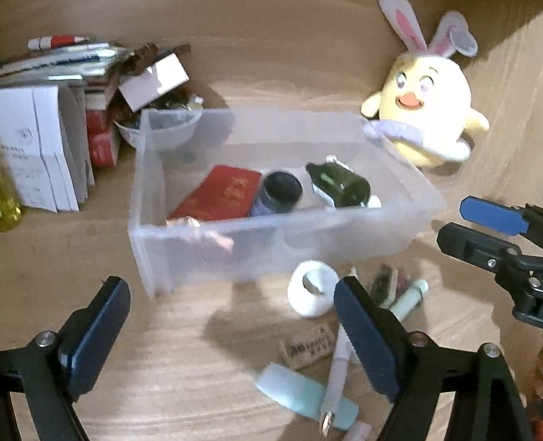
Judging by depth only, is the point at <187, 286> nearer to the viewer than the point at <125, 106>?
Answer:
yes
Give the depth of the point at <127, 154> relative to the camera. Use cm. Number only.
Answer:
31.5
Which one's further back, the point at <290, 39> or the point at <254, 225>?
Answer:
point at <290, 39>
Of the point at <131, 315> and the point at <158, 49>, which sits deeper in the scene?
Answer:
point at <158, 49>
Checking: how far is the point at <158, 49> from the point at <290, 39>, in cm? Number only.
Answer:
18.1
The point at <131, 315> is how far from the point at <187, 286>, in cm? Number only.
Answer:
4.8
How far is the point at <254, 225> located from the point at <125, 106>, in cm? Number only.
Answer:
22.1
